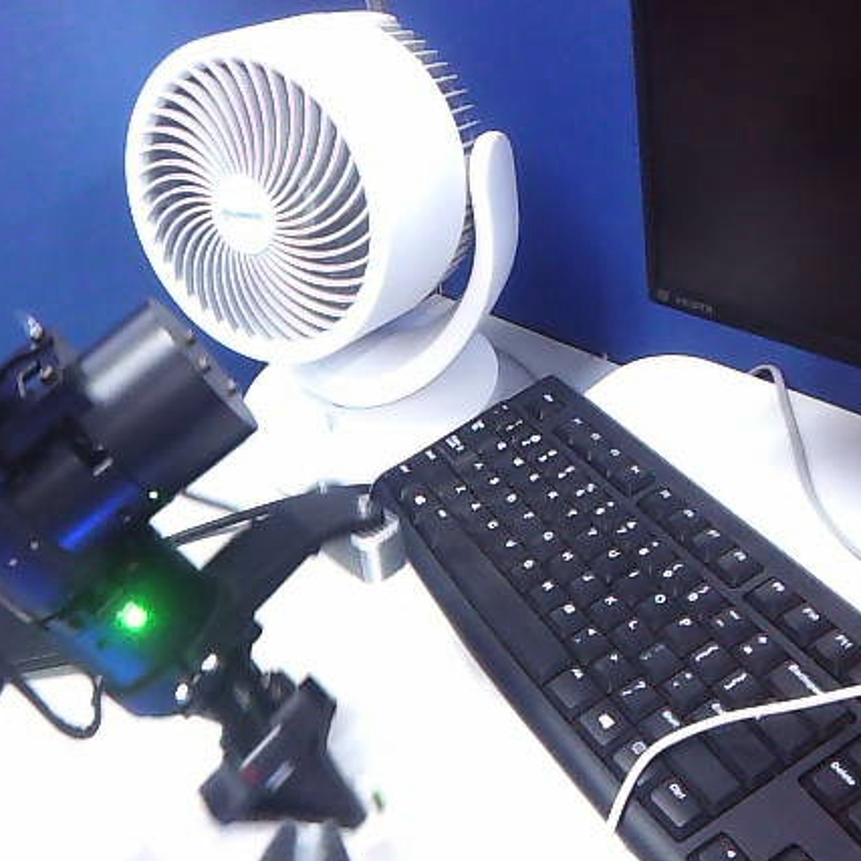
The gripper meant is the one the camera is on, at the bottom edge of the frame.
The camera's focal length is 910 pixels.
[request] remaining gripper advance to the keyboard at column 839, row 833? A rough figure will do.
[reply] 17cm
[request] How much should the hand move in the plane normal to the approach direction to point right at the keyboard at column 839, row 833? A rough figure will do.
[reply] 18cm right; 22cm down
